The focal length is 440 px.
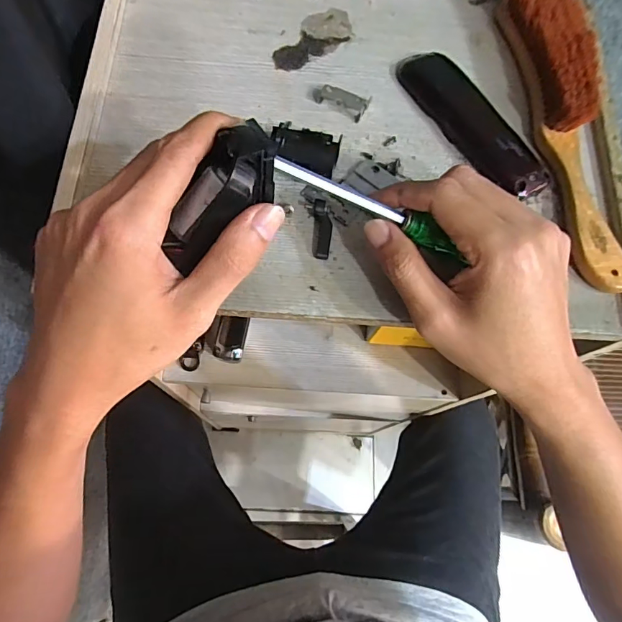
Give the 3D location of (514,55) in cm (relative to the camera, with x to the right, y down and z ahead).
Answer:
(16.1, -20.2, 36.9)

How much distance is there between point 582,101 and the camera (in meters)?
0.315

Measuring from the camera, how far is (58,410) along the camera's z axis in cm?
20.6

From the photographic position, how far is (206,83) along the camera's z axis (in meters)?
0.346

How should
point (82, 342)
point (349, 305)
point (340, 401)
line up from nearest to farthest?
point (82, 342) < point (349, 305) < point (340, 401)

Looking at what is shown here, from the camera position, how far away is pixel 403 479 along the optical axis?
0.615 meters

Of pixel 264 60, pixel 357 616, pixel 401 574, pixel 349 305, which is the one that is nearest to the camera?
pixel 349 305

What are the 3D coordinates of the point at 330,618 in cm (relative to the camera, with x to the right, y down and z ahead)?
(2.0, 32.1, 44.6)

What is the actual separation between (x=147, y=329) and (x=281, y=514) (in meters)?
0.989

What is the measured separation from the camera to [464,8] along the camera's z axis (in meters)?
0.386

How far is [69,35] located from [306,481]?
1016mm

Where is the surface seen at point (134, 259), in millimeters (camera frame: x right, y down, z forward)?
(-81, -23, 199)

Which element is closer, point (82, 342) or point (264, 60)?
point (82, 342)

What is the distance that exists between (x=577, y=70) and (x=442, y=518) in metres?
0.506

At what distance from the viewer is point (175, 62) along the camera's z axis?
0.348 m

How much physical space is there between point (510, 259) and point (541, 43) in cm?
21.5

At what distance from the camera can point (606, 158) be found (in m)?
0.338

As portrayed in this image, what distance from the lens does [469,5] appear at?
38.9 centimetres

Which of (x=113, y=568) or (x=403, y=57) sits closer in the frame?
(x=403, y=57)

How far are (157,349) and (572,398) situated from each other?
0.228 meters

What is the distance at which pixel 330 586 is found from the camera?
47.0 centimetres

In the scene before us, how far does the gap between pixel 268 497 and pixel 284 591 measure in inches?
25.20
